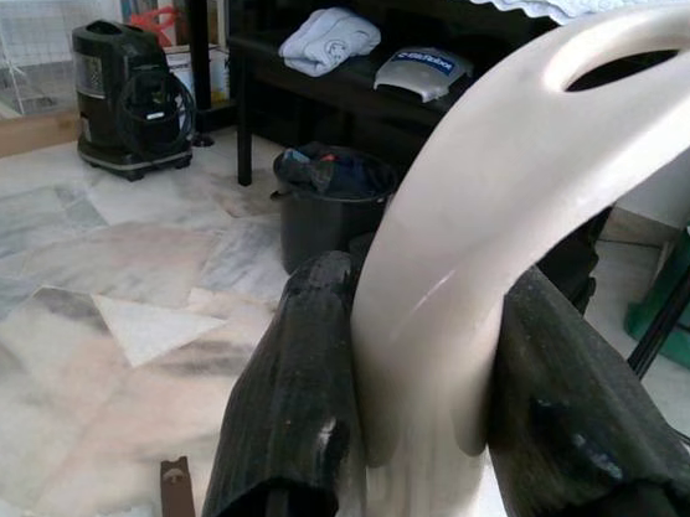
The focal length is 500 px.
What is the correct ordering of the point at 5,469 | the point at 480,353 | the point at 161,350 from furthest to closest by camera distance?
the point at 161,350, the point at 5,469, the point at 480,353

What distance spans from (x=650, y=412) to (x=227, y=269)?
119.7 cm

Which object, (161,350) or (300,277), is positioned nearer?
(300,277)

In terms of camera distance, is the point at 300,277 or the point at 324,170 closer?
the point at 300,277

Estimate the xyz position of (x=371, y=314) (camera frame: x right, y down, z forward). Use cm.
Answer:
(0.3, 0.7, 6.3)

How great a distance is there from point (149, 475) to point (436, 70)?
101.6 cm

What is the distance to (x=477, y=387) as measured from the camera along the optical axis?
0.212ft

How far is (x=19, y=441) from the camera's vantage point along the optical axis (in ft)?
2.711

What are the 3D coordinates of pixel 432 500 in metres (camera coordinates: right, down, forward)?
(0.014, 0.038, 0.078)

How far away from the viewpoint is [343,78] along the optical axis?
1177 millimetres

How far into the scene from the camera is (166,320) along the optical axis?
41.88 inches

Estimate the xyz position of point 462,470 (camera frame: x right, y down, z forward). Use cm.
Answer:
(1.8, 3.2, 7.5)

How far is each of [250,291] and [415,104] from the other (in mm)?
572

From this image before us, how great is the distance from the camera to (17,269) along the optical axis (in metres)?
1.132

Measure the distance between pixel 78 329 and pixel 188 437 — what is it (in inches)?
13.87

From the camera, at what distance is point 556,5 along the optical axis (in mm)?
998

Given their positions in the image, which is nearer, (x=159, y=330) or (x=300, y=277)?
(x=300, y=277)

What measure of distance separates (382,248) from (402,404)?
0.021 meters

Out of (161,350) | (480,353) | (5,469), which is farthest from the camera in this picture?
(161,350)

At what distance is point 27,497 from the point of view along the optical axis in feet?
2.507

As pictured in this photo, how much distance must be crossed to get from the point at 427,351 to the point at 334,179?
1.072m

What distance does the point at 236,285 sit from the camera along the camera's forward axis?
1.181 meters

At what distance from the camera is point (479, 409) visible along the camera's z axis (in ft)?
0.221
